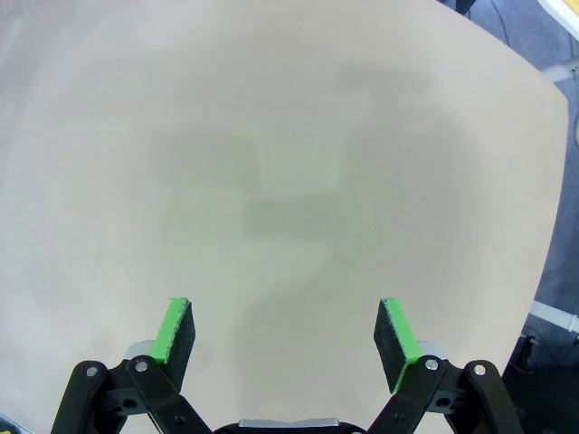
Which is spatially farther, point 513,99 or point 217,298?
point 513,99

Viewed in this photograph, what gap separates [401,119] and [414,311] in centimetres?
17.1

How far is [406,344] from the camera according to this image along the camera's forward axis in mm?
98

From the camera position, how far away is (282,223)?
255 millimetres

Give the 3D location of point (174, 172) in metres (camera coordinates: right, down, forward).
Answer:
(-0.092, -0.040, 0.243)

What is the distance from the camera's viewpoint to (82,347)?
241 millimetres

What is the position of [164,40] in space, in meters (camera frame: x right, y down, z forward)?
(-0.109, -0.157, 0.234)

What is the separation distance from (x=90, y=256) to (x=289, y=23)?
26.2cm

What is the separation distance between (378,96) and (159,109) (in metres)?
0.183

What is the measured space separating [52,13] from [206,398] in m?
0.411

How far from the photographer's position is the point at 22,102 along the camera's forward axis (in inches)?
8.64

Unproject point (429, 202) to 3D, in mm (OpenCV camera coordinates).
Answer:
(121, -19, 268)

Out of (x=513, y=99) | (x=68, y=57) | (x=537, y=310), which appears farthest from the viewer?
(x=537, y=310)

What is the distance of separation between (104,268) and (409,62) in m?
0.322

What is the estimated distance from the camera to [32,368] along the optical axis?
234mm

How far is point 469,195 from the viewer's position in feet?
0.896

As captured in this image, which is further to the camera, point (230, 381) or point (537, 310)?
point (537, 310)

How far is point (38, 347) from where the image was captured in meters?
0.235

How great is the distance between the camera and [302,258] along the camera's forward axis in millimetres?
259

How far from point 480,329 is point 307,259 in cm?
20.2

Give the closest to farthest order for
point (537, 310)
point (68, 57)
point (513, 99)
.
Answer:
point (68, 57), point (513, 99), point (537, 310)

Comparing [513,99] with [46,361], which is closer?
[46,361]

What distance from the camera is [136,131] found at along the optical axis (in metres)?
0.237
